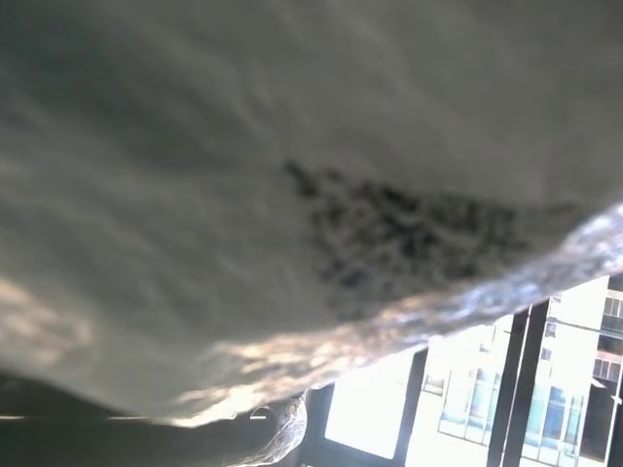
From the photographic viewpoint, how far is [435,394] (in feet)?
7.38

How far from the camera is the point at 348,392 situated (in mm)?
2402

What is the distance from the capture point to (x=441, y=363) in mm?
2265

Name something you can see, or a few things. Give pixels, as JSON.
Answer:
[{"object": "package", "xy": [322, 174]}]

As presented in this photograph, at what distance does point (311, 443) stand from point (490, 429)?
100.6 cm

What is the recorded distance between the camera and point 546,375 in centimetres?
203.1

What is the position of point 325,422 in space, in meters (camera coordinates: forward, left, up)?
(2.422, -0.086, -1.104)

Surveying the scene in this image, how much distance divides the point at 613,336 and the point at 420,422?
1.09m

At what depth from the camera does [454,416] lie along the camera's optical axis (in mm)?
2194

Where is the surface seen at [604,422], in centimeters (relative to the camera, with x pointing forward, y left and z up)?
(190.7, -142.9, -92.6)

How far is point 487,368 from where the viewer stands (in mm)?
2174

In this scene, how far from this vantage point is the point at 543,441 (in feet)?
6.51

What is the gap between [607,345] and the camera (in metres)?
1.96

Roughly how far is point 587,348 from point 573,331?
103mm
